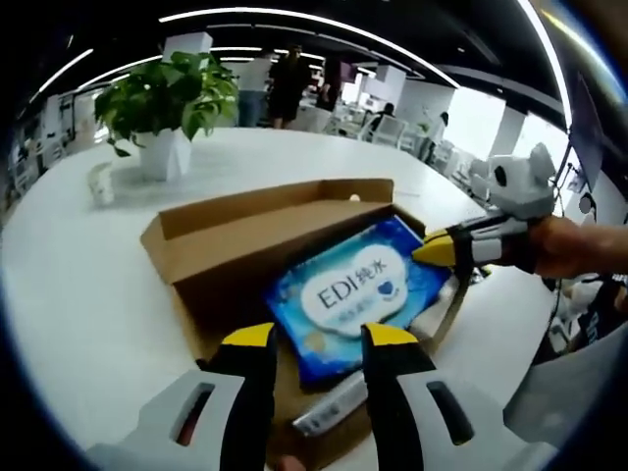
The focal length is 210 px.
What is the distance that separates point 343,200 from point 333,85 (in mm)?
2698

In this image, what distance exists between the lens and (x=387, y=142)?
2801 millimetres

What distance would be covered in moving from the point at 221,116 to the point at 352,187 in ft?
1.226

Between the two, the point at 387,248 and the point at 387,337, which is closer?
the point at 387,337

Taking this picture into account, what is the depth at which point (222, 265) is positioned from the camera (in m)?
0.154

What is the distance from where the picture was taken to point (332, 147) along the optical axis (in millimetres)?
809

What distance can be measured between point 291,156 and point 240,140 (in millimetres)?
243

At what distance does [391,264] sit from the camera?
0.202 metres

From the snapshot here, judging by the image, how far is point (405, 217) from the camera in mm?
281

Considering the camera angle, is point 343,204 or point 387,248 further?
point 343,204

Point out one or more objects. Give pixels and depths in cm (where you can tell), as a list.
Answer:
- silvery tube (329, 408): 12.5 cm
- small white cup (101, 183)
- open brown cardboard shoe box (226, 245): 19.0 cm
- soft blue wipes pack (352, 295): 18.1 cm
- potted plant (172, 108): 26.7 cm

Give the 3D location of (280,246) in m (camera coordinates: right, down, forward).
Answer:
(-0.037, 0.011, 0.184)

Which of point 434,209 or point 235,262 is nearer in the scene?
point 235,262

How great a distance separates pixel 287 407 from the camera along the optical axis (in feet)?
0.449

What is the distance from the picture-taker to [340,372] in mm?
147

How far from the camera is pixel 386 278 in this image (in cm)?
19.3

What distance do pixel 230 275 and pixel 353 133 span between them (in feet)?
10.396

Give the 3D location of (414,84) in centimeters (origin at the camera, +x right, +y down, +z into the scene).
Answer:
(285.5, -458.3, 466.4)
